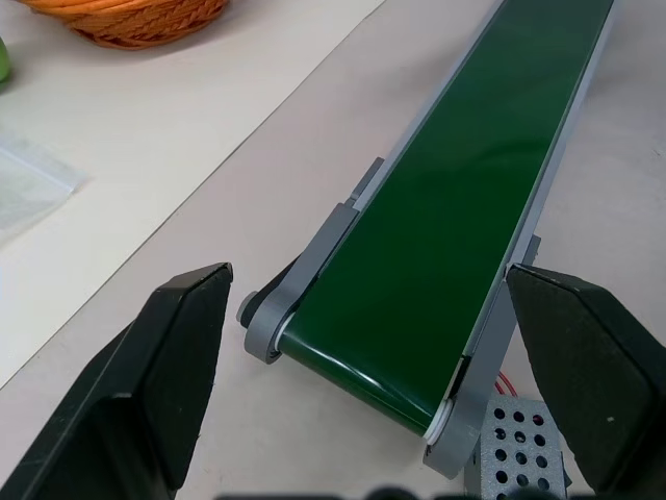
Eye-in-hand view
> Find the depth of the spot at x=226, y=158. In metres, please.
roughly 0.319m
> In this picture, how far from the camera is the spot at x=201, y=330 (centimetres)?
roughly 8.1cm
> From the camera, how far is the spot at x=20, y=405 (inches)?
roughly 8.6in
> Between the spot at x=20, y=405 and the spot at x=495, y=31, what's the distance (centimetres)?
roughly 38.4cm
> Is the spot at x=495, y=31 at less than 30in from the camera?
yes
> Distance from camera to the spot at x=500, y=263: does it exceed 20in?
no
